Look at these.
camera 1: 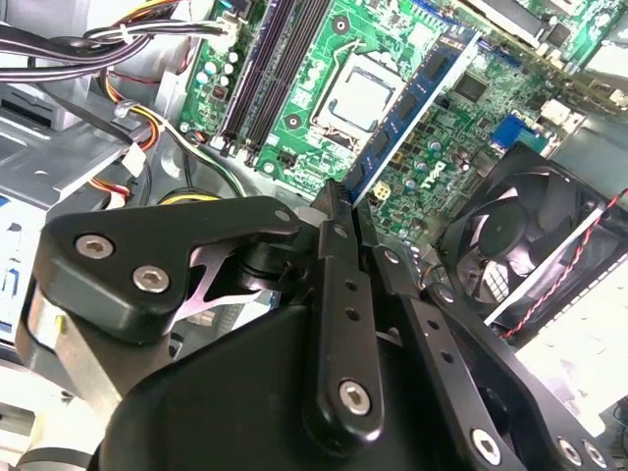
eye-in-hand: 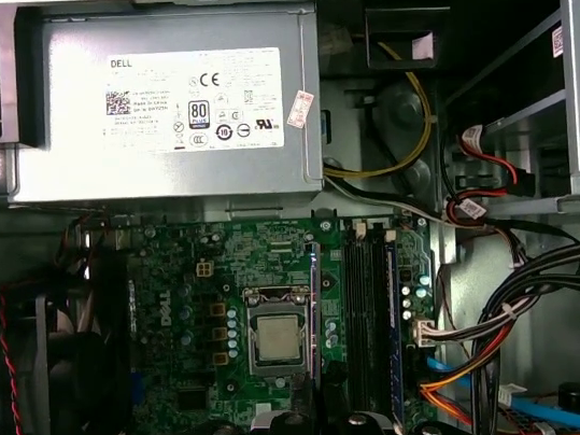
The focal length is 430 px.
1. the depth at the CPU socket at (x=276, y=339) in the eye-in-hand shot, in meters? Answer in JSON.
{"estimate_m": 0.312}
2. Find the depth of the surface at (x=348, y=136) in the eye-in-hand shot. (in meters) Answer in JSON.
{"estimate_m": 0.333}
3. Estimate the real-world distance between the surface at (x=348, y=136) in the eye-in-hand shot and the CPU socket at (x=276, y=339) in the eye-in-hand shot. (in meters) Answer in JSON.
{"estimate_m": 0.164}
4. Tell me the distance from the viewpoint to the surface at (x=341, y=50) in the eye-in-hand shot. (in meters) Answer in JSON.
{"estimate_m": 0.248}
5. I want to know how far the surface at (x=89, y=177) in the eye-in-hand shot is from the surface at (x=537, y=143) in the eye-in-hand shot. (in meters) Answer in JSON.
{"estimate_m": 0.290}
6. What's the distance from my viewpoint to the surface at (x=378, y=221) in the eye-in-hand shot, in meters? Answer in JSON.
{"estimate_m": 0.322}
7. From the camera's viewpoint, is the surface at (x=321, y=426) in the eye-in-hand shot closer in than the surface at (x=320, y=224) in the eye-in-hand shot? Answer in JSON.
{"estimate": true}
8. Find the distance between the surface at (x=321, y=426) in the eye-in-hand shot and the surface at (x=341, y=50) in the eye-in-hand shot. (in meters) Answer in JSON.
{"estimate_m": 0.205}
